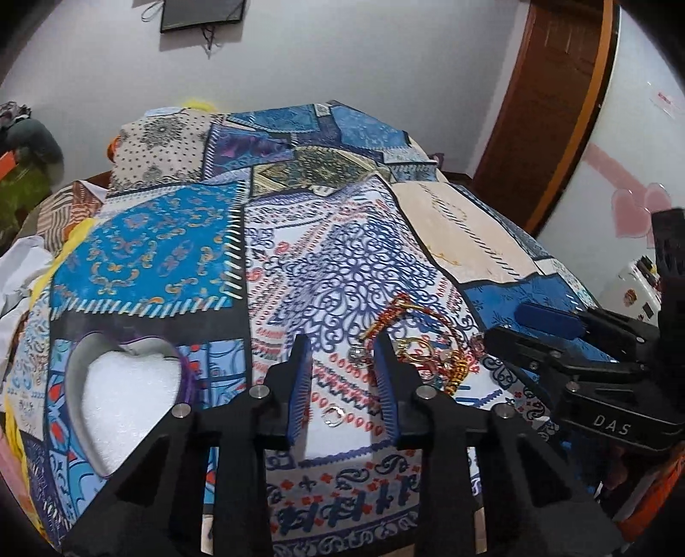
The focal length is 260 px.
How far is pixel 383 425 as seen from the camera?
112 millimetres

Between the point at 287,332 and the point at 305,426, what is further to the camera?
the point at 287,332

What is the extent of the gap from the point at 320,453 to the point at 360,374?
48 mm

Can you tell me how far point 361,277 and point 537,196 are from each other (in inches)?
70.26

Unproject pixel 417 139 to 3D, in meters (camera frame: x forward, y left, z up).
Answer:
(1.631, -0.523, 0.965)

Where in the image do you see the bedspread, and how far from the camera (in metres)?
(342, 265), 0.180 metres

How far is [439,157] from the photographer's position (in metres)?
1.50

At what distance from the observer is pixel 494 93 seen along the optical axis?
1.46m

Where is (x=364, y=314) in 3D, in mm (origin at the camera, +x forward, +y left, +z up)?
(157, -13, -23)

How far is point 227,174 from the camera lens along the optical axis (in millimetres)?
377

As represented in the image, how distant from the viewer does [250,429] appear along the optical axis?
2.39 inches

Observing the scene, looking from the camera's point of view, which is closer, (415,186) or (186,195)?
(186,195)

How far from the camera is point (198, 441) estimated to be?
5.7cm

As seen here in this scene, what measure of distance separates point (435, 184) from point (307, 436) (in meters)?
0.40

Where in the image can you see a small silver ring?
(332, 415)

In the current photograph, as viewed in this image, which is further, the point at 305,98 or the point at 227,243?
the point at 305,98

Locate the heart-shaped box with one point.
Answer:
[128,385]

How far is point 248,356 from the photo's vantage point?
165mm

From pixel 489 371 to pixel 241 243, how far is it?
0.23m

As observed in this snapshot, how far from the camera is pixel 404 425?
6.7 centimetres
